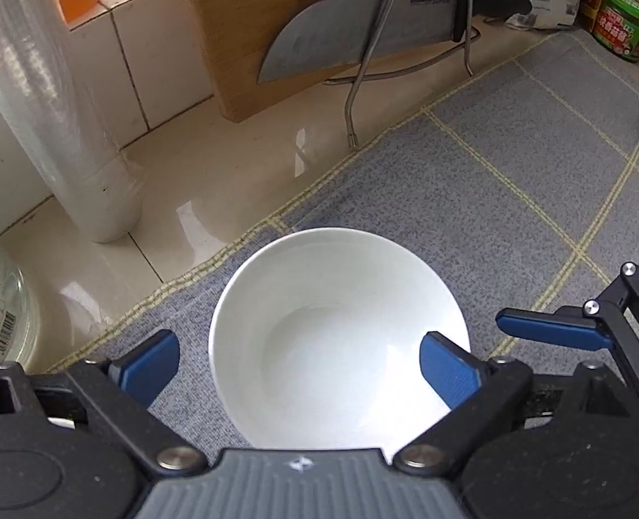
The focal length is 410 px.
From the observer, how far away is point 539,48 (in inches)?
14.74

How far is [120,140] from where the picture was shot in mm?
273

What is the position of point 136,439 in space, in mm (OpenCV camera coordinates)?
(-32, 32, 63)

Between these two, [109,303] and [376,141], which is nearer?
[109,303]

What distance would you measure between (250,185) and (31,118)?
146 mm

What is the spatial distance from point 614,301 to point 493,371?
103 millimetres

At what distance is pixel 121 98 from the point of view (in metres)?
0.246

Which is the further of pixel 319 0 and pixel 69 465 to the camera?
pixel 319 0

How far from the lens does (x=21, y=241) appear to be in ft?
0.775

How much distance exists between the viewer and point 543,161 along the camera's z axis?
29.3cm

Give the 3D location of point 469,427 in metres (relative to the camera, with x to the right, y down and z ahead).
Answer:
(0.029, 0.032, 0.071)

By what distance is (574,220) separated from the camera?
26.9 cm

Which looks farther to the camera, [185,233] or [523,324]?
[185,233]

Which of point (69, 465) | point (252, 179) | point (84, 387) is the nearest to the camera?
point (69, 465)

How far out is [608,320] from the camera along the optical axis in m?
0.144

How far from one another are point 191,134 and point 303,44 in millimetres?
119

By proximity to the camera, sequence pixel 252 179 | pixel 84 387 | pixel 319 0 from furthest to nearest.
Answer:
pixel 252 179, pixel 319 0, pixel 84 387

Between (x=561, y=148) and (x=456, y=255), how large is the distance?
0.163m

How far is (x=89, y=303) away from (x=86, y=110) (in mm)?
115

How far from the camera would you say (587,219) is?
0.887 ft

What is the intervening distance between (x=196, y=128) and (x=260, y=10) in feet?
0.412

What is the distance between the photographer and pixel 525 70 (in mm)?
349

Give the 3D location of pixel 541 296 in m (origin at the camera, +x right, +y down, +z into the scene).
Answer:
(0.143, 0.025, 0.239)
